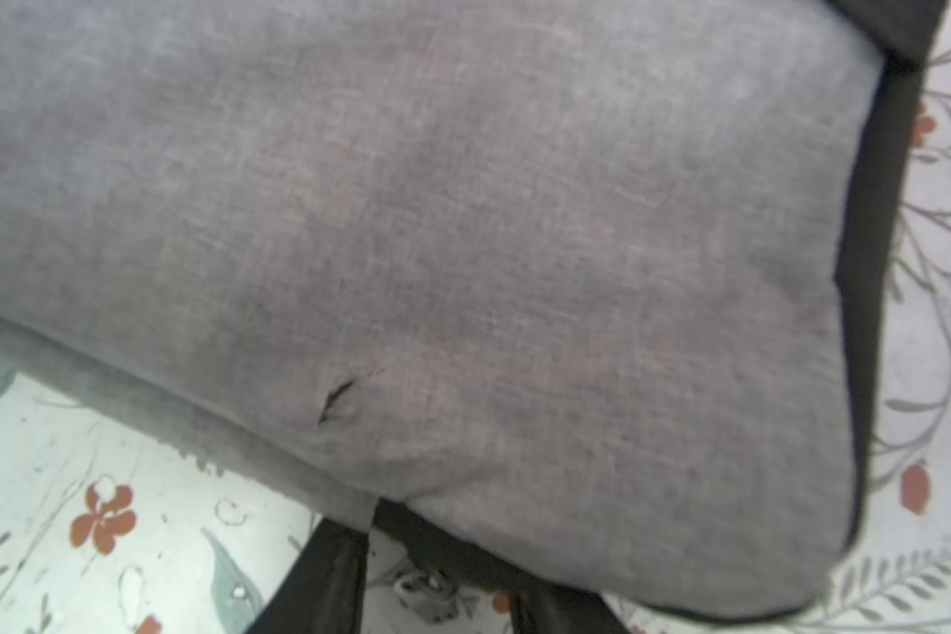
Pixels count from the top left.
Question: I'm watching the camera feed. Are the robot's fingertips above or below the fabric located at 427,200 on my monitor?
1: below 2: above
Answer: 1

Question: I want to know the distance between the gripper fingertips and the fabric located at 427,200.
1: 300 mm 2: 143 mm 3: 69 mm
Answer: 3

